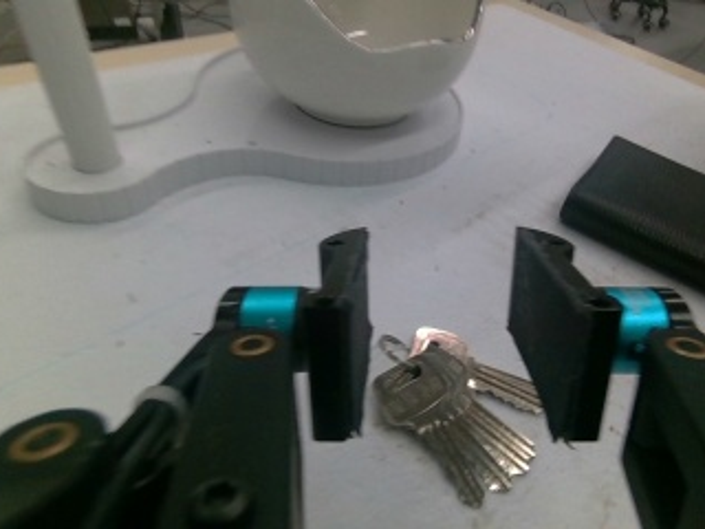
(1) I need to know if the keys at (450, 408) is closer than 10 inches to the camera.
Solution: yep
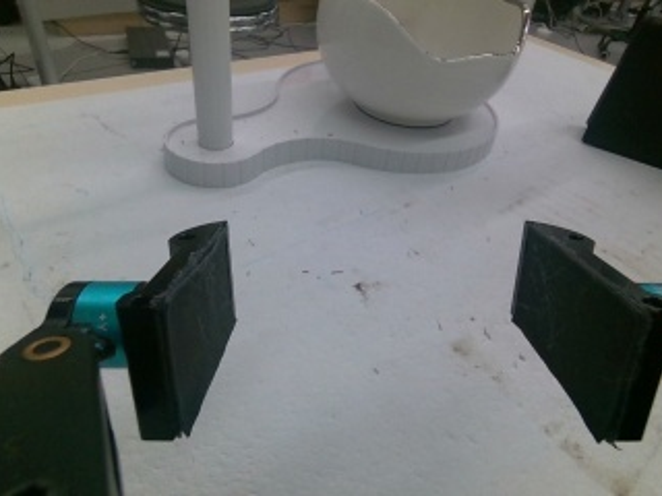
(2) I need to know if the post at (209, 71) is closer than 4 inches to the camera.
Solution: nope
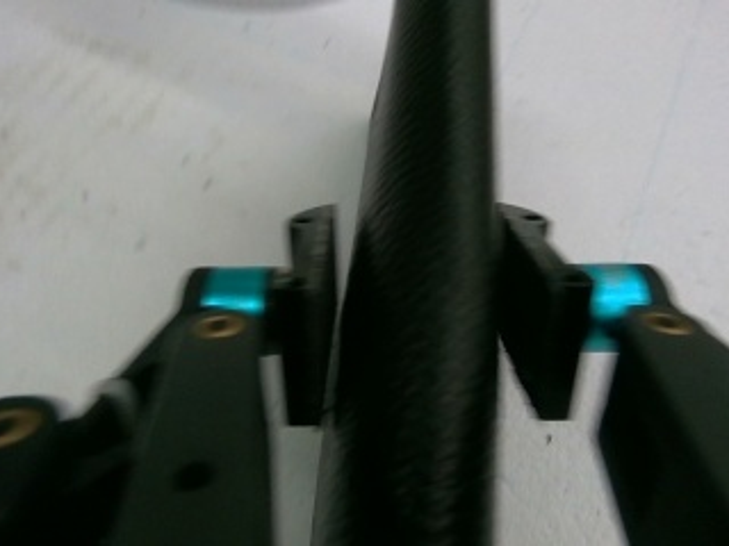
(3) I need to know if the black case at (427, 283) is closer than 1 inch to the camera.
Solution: nope
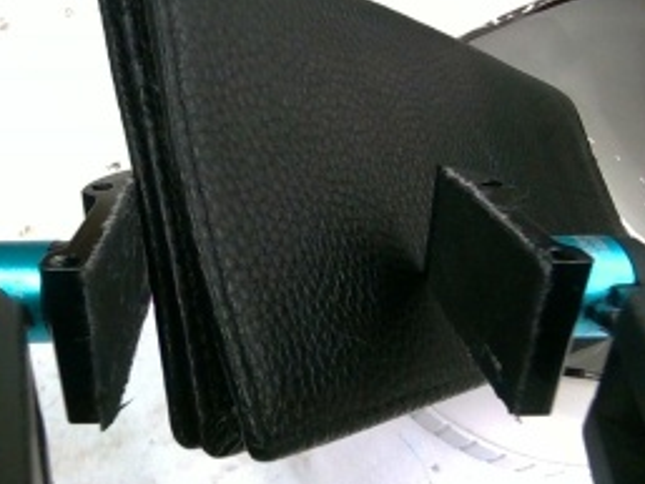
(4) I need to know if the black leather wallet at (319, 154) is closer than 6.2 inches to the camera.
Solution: yep
